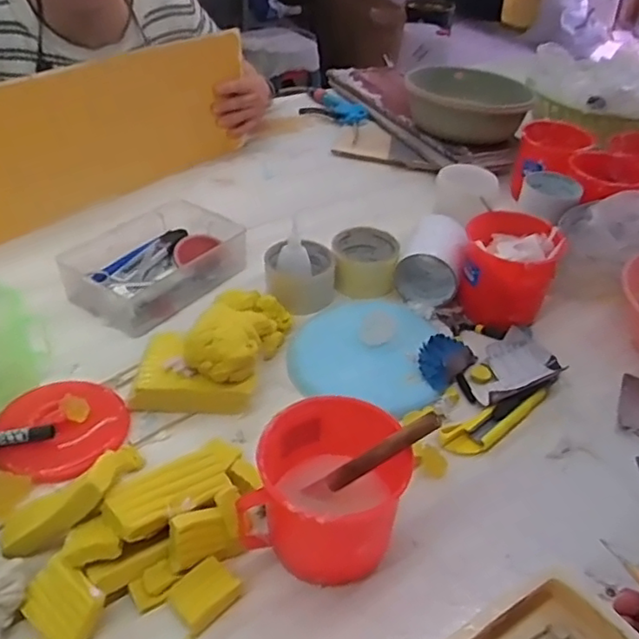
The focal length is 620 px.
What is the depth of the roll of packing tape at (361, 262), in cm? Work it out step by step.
Opposite edges: (365, 226), (365, 299)
Actual size ≈ 9.5 cm
Apparent size = 299 - 226 = 73 px
Distance from the camera = focal length × actual size / apparent size = 620 × 9.5 / 73 = 80.7 cm
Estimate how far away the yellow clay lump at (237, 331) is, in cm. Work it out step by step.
Opposite edges: (273, 296), (200, 375)
Actual size ≈ 11.6 cm
Apparent size = √((273 - 200)² + (375 - 296)²) = 108 px
Distance from the camera = focal length × actual size / apparent size = 620 × 11.6 / 108 = 66.6 cm
